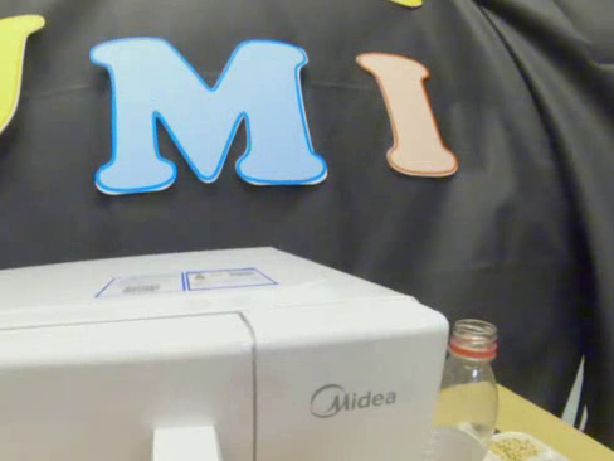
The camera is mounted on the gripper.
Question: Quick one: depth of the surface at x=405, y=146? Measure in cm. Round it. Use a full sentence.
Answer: The distance from the camera to the surface at x=405, y=146 is 72 centimeters.

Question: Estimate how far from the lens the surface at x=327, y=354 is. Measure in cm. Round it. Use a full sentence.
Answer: From where the picture was taken, the surface at x=327, y=354 is about 13 centimeters away.

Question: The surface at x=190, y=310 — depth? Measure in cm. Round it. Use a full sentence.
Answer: From the viewpoint of this photo, the surface at x=190, y=310 is 14 centimeters away.

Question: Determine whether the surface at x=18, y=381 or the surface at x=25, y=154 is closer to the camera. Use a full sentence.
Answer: Between the surface at x=18, y=381 and the surface at x=25, y=154, the one that comes first in depth is the surface at x=18, y=381.

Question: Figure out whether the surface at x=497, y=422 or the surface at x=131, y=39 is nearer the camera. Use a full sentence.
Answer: Of the surface at x=131, y=39 and the surface at x=497, y=422, the lower depth value goes to the surface at x=497, y=422.

